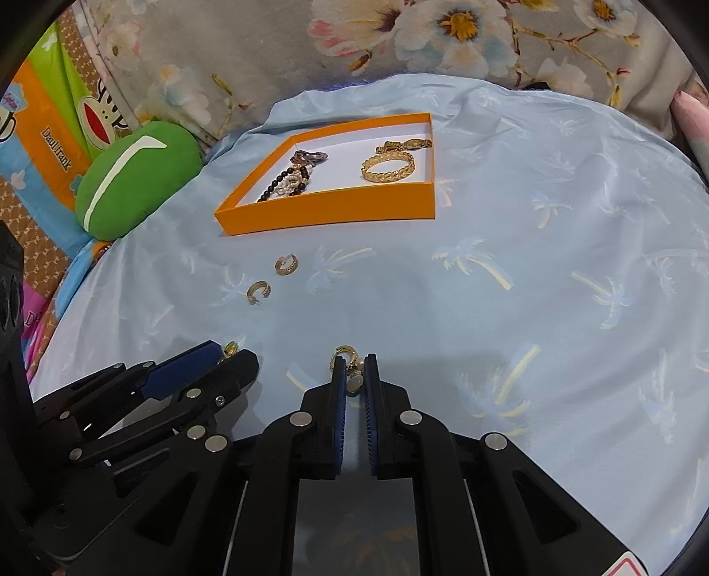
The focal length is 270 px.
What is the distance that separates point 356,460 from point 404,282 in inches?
4.03

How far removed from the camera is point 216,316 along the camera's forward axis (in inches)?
7.21

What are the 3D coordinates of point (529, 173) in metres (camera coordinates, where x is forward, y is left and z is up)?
(0.206, -0.166, 0.119)

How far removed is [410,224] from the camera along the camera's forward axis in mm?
196

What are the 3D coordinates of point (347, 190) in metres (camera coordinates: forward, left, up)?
(0.191, 0.007, 0.079)

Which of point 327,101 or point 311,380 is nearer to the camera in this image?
point 311,380

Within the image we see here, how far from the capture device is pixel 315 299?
6.69 inches

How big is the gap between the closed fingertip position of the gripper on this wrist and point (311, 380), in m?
0.03

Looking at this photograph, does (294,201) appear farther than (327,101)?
No

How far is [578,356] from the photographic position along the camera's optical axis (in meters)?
0.10

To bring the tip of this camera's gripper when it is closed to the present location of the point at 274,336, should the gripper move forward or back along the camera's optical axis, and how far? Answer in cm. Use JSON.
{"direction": "forward", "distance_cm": 2.9}

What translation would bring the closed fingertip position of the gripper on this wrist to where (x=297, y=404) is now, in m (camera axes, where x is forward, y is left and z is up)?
(-0.002, 0.031, -0.017)

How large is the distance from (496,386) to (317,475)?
8.7 centimetres

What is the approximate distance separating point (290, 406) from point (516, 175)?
0.861 feet

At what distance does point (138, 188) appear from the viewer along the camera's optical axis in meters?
0.41

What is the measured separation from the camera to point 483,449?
6.3 cm

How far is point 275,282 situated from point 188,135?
23.25 inches

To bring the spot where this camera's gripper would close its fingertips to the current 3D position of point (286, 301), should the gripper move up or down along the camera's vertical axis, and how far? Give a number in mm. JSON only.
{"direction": "up", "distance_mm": 34}

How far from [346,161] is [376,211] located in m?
0.14

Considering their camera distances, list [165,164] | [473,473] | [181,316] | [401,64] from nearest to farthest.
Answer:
[473,473] → [181,316] → [401,64] → [165,164]

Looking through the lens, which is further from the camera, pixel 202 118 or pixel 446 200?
pixel 202 118

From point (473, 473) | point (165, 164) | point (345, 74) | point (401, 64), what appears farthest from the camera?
point (165, 164)

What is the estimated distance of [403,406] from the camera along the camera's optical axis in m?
0.09

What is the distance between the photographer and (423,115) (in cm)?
29.2

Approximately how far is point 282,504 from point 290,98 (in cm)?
57.0

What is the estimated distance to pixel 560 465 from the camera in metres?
0.07

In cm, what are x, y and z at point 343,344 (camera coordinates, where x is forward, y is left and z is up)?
(14.4, 0.7, -2.5)
